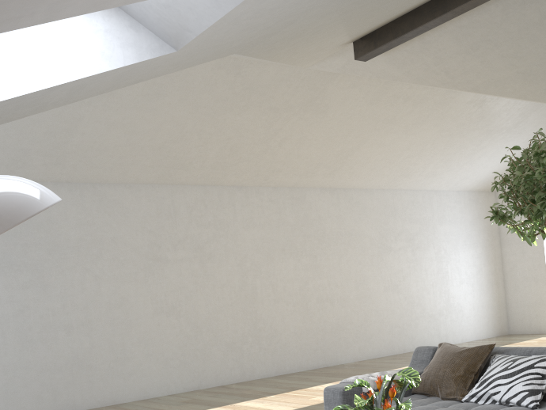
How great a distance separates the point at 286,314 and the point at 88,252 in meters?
3.00

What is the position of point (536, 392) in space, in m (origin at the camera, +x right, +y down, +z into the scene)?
(1.40, 1.00, 3.55)

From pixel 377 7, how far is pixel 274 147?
4.23 meters

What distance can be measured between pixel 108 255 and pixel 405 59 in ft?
14.3

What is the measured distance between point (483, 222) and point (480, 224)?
0.27 ft

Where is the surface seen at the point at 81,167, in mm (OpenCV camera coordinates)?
(-2257, -423, 8751)

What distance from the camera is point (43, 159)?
27.6 ft

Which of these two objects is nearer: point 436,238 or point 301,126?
point 301,126

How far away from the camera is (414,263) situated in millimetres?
11864

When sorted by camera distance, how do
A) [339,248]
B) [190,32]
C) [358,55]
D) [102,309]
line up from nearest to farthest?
[190,32] → [358,55] → [102,309] → [339,248]

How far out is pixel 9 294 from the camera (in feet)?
27.4

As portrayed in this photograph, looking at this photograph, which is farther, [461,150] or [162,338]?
[461,150]

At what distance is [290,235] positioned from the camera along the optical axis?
10589mm

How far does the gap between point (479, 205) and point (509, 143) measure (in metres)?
1.77

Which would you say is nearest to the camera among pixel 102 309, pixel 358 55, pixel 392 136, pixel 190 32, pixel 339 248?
pixel 190 32

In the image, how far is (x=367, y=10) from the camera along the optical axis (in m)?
5.44

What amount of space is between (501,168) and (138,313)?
6.97 metres

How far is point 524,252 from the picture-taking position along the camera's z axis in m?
12.7

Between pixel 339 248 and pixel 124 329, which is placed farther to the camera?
pixel 339 248

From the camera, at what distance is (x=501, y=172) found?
12.5m

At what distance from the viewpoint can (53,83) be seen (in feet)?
11.7

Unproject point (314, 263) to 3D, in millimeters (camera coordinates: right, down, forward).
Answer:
(633, 887, 10742)

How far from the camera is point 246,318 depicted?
9.95m
